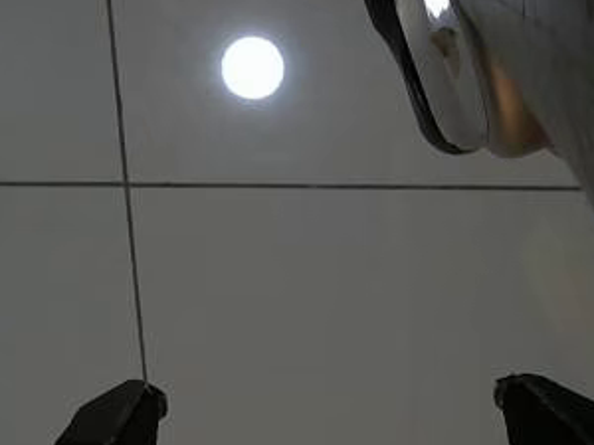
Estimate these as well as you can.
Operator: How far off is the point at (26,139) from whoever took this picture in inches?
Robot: 25.7 inches
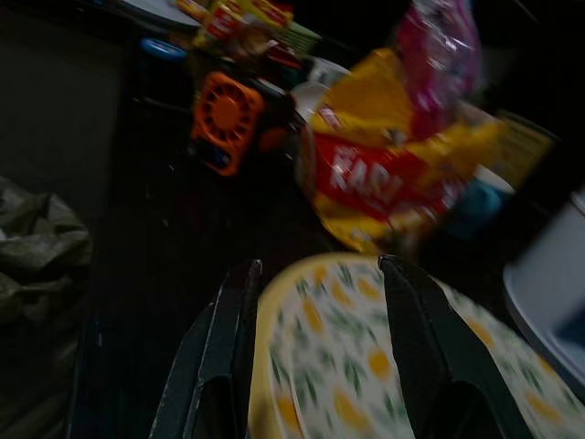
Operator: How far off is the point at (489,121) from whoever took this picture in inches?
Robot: 13.2 inches
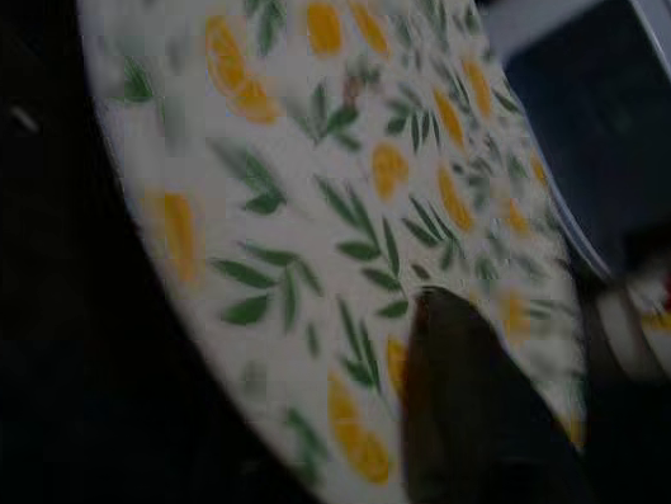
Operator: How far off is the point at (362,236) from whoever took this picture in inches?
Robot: 4.6 inches
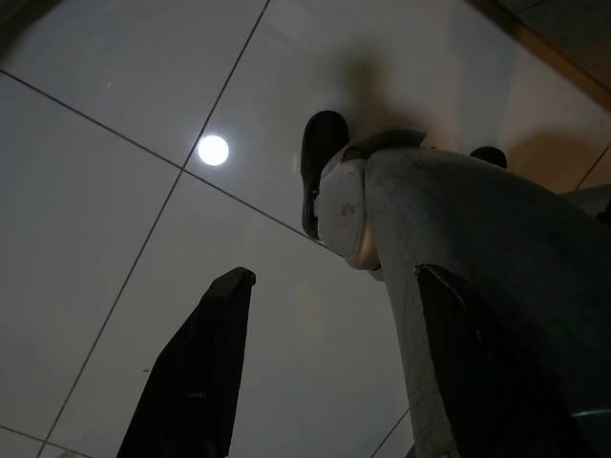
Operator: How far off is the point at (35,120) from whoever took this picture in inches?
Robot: 22.7 inches
